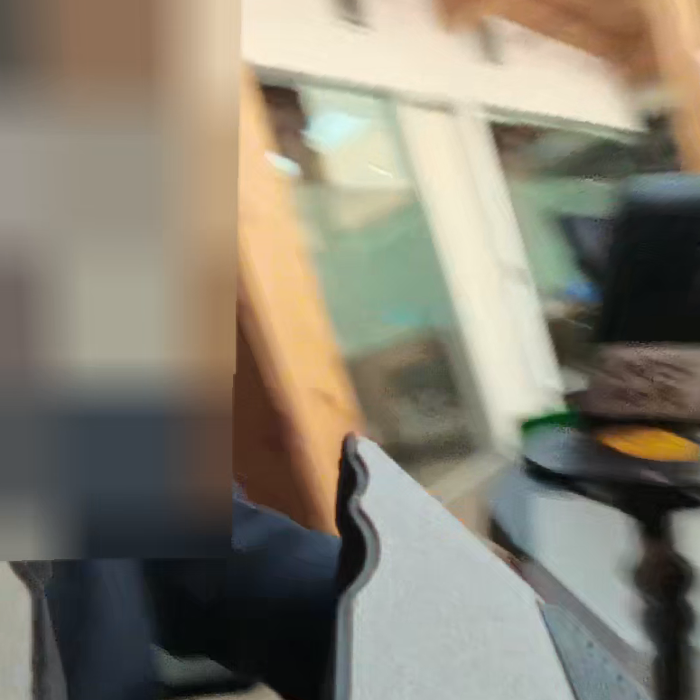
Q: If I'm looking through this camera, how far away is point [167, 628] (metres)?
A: About 0.43 metres
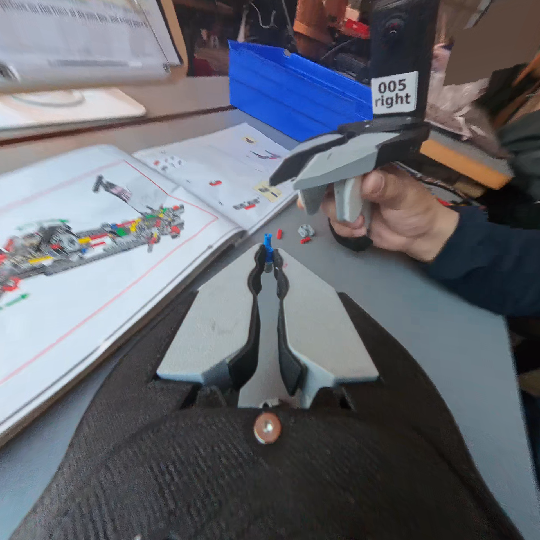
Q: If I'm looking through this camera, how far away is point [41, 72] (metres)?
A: About 0.22 metres
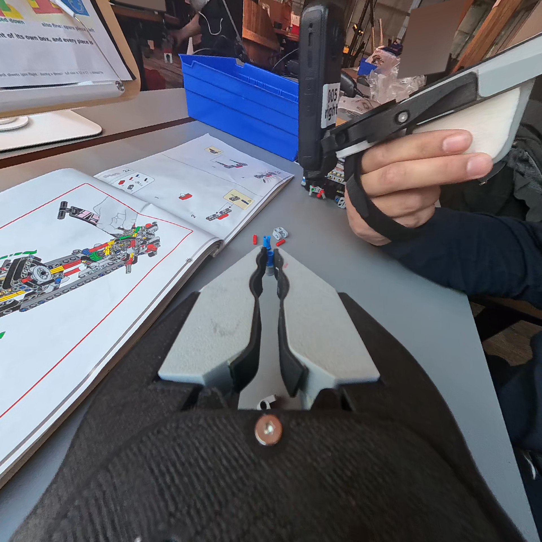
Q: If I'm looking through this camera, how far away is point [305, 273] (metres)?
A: About 0.11 metres
